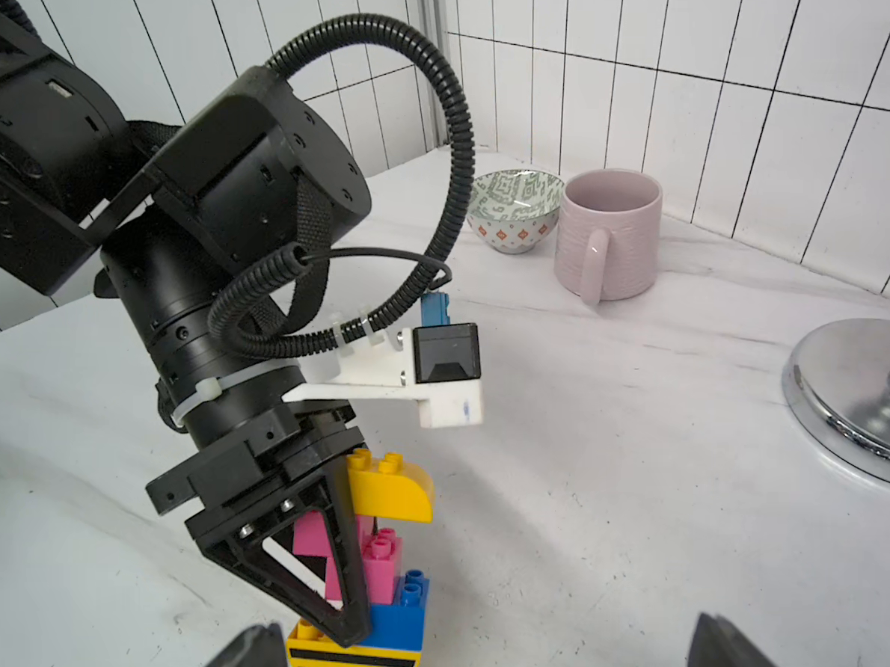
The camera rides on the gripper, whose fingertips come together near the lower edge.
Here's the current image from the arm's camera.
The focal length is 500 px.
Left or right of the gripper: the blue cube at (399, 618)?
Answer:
left
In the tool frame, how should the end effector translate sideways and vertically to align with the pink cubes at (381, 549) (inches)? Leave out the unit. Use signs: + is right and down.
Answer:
[-2.0, 3.7]
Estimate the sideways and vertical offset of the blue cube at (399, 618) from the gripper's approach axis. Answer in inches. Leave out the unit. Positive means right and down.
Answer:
[-1.6, 4.8]
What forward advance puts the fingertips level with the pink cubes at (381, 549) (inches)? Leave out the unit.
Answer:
4.6
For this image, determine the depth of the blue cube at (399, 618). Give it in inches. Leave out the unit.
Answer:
9.6
